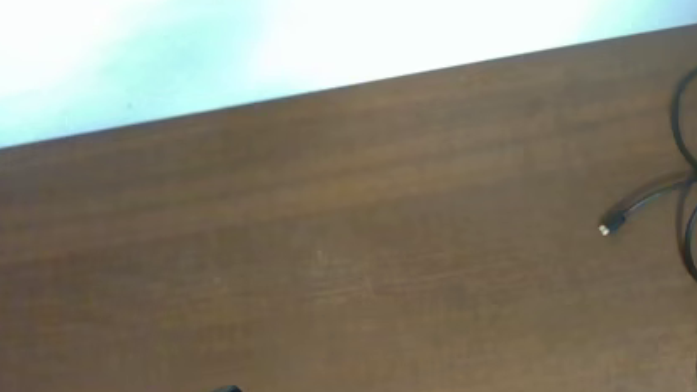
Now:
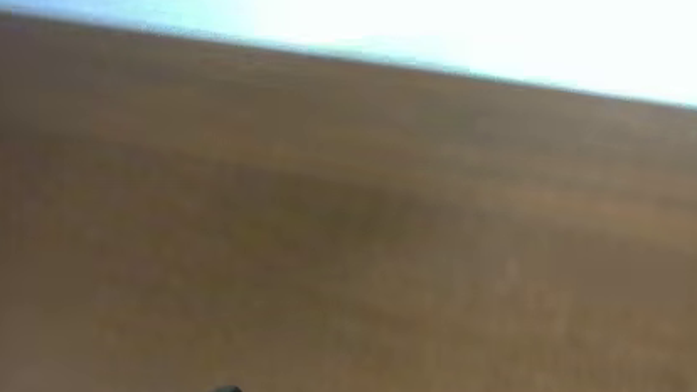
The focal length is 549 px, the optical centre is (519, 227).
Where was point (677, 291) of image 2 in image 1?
[444, 225]
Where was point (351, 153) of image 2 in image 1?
[163, 209]
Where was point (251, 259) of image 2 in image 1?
[117, 325]
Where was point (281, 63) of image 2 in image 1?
[69, 149]
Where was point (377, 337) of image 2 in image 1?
[238, 343]
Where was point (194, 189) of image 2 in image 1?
[41, 287]
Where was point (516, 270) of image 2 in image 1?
[324, 254]
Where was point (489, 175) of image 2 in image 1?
[281, 187]
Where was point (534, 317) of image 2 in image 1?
[347, 283]
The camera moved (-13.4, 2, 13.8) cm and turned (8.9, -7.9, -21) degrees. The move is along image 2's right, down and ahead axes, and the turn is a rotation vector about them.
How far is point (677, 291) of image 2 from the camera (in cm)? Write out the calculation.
In image 1: (444, 225)
Lens distortion: small
With the camera's turn undone = (444, 225) rotated by (-8.9, 7.9, 21) degrees = (508, 296)
Parallax in x = 508 - 677 = -169 px
Pixels from centre = 508 - 519 = -11 px
Depth = (focal length * move right - pixels from centre * move ahead) / parallax = (549 * (-13.4) - (-11) * 13.8) / (-169) = (-7356.6 - (-151.8)) / (-169) = -7204.8 / (-169) = 42.6 cm
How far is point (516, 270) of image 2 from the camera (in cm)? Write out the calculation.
In image 1: (324, 254)
Lens distortion: small
With the camera's turn undone = (324, 254) rotated by (-8.9, 7.9, 21) degrees = (391, 279)
Parallax in x = 391 - 516 = -125 px
Pixels from centre = 391 - 519 = -128 px
Depth = (focal length * move right - pixels from centre * move ahead) / parallax = (549 * (-13.4) - (-128) * 13.8) / (-125) = (-7356.6 - (-1766.4)) / (-125) = -5590.2 / (-125) = 44.7 cm
